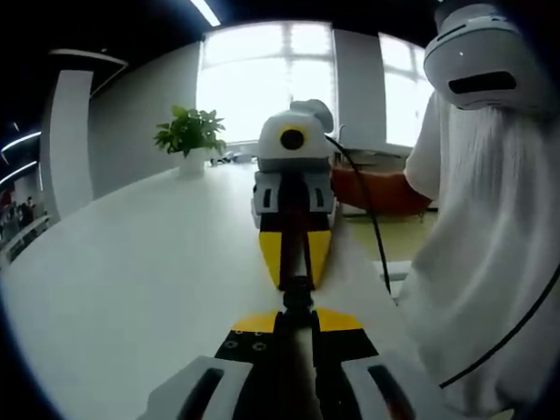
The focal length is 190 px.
Estimate the distance between the camera and the black buckle near <298, 299>. Answer in inches. Answer: Roughly 5.1 inches.
Guess how far the potted plant near <189, 140> is from the lens. Answer in inches. Answer: Roughly 30.7 inches.
The spot at pixel <335, 225> is how far from the camera (inches)? Answer: Roughly 10.2 inches.
camera to the white table near <128, 275> distance pls
Answer in inches. Answer: Roughly 6.4 inches.
